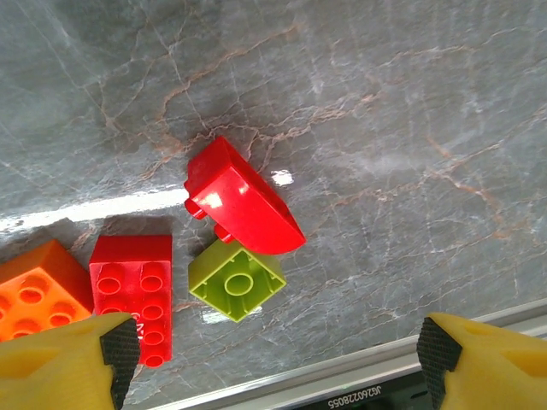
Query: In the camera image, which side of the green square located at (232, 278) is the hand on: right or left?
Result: Right.
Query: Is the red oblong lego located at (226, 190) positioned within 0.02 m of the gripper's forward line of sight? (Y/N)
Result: N.
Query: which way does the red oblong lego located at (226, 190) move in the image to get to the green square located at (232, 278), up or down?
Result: Down.
